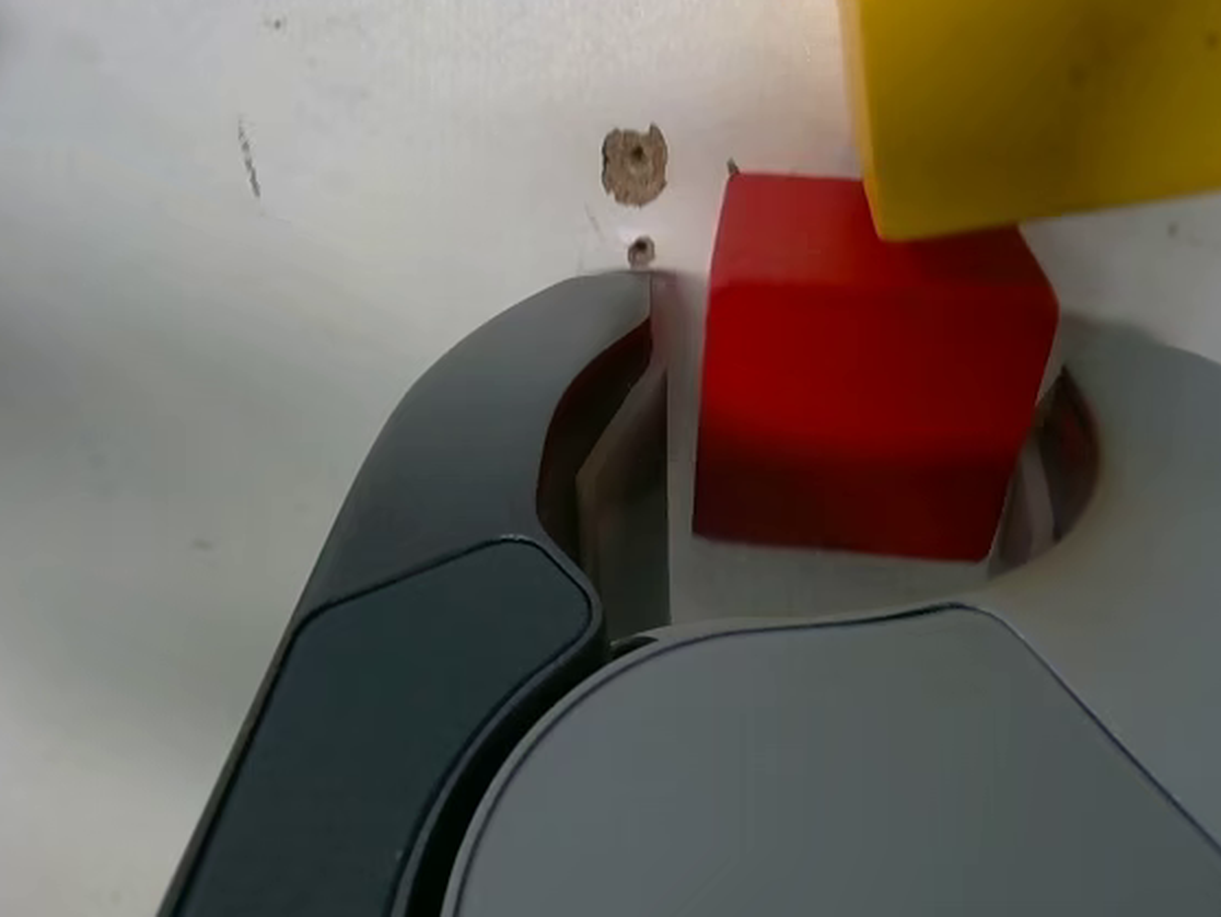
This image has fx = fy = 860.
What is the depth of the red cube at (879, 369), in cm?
9.9
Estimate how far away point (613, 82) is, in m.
0.126
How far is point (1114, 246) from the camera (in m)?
0.129
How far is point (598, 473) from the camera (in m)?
0.094
